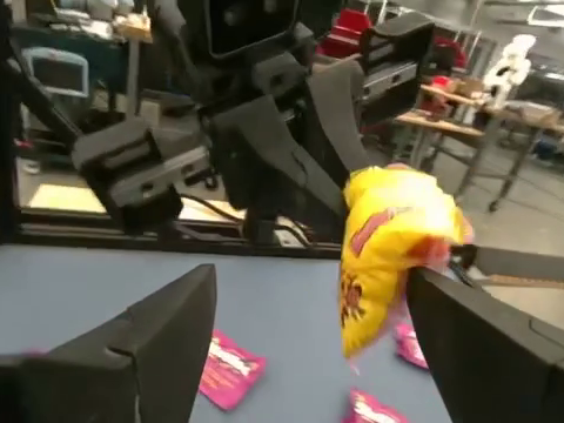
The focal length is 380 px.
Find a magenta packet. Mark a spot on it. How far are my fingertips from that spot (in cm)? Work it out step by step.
Where the fingertips would meet: pixel (315, 277), depth: about 10.9 cm
Magenta packet: pixel (234, 368), depth: about 40.4 cm
Forward = object depth - fingertip depth = 40.4 - 10.9 = 29.5 cm
Right of the fingertips: about -5.8 cm
Down from the fingertips: about 14.8 cm
Distance = sqrt(forward^2 + right^2 + down^2) = sqrt(29.5^2 + (-5.8)^2 + 14.8^2) = 33.5 cm
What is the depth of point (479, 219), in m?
3.555
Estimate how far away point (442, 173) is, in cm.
416.5
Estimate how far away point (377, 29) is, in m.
0.191
